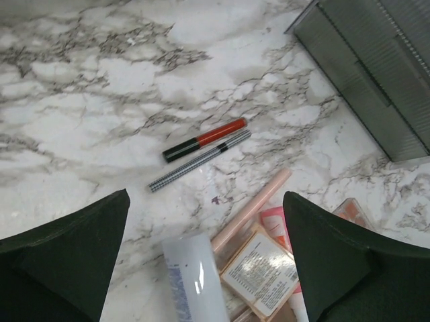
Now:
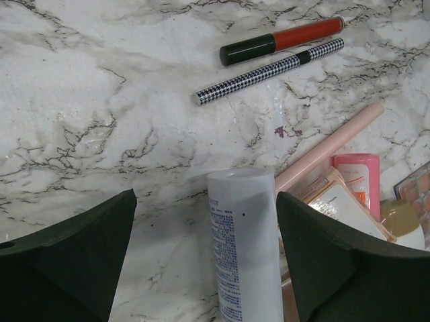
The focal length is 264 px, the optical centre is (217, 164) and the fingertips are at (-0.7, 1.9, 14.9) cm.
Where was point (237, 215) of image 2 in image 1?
[182, 266]
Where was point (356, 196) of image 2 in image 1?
[276, 239]
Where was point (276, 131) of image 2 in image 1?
[212, 201]
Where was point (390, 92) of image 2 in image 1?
[296, 158]
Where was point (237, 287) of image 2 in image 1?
out of view
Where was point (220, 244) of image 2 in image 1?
[175, 291]
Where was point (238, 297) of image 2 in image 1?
out of view
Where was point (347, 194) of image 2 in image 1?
[268, 240]
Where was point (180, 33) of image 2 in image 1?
[133, 148]
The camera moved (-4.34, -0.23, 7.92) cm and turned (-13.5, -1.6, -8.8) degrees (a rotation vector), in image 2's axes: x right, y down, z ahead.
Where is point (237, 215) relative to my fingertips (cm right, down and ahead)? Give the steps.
In image 1: (182, 266)
Lens distortion: small
Without the rotation = (182, 266) rotated by (13.5, 1.6, 8.8) degrees = (182, 194)
Disparity in x = 182 − 237 = -55 px
Pixels from centre = 182 − 217 = -35 px
Depth = (focal length × move right − pixels from centre × move ahead) / disparity = (264 × (-4.34) − (-35) × 7.92) / (-55) = (-1145.76 − (-277.2)) / (-55) = -868.56 / (-55) = 15.8 cm
Right of the camera = (x − centre x) × depth / focal length = (237 − 217) × 15.8 / 264 = 1.2 cm
Down from the camera = (y − centre y) × depth / focal length = (215 − 164) × 15.8 / 264 = 3.1 cm
Offset = (right, down, depth) − fingertips = (1.2, 3.1, 15.8) − (-0.7, 1.9, 14.9) = (1.9, 1.2, 0.9) cm
Between the fingers? maybe
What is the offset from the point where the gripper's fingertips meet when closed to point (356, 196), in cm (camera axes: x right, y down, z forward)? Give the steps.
In image 1: (276, 239)
Lens distortion: small
Without the rotation = (276, 239) rotated by (13.5, 1.6, 8.8) degrees = (274, 184)
Disparity in x = 274 − 356 = -82 px
Pixels from centre = 274 − 217 = 57 px
Depth = (focal length × move right − pixels from centre × move ahead) / disparity = (264 × (-4.34) − 57 × 7.92) / (-82) = (-1145.76 − 451.44) / (-82) = -1597.2 / (-82) = 19.5 cm
Right of the camera = (x − centre x) × depth / focal length = (356 − 217) × 19.5 / 264 = 10.3 cm
Down from the camera = (y − centre y) × depth / focal length = (196 − 164) × 19.5 / 264 = 2.4 cm
Offset = (right, down, depth) − fingertips = (10.3, 2.4, 19.5) − (-0.7, 1.9, 14.9) = (11.0, 0.5, 4.6) cm
Between the fingers? no
